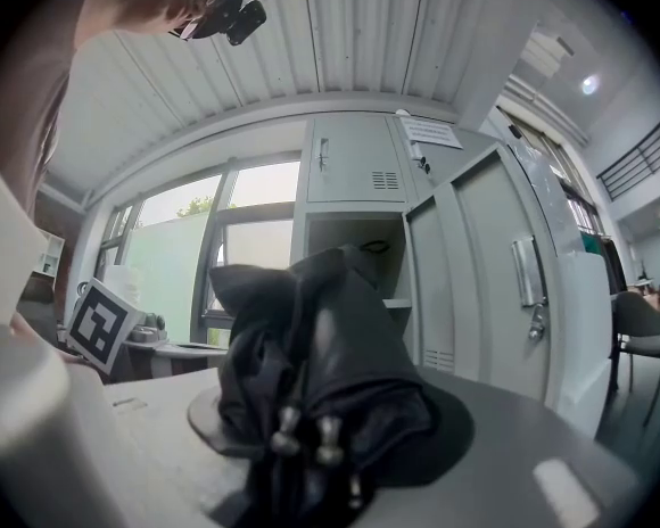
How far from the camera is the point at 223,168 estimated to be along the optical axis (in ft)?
4.800

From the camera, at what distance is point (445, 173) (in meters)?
0.433

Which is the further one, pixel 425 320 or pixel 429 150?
pixel 429 150

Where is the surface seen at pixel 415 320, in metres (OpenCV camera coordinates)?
(0.181, 0.117, 0.328)

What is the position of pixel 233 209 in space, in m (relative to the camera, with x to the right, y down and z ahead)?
(-0.784, -0.450, 1.276)

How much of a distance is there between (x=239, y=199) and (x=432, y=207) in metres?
1.562

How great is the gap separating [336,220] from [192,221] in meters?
1.567

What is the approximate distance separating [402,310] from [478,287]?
256mm

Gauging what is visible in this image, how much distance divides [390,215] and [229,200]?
1.523 metres

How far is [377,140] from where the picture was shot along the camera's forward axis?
18.99 inches

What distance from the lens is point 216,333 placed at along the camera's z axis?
3.612 feet

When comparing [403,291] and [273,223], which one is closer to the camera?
[403,291]

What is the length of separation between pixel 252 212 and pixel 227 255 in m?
0.406

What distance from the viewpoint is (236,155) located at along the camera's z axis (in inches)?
55.81

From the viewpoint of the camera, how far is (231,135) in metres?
1.212

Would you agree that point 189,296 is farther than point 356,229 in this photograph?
Yes

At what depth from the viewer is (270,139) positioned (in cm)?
131.8

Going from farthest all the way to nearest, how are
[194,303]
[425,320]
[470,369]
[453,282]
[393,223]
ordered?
[194,303], [393,223], [425,320], [453,282], [470,369]

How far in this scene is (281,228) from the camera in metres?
1.283

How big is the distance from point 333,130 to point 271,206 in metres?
0.891

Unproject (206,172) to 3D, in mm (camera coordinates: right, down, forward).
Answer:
(-1310, -995, 1492)

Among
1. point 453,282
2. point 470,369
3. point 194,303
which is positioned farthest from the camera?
point 194,303

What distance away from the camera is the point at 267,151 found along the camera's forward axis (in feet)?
4.742
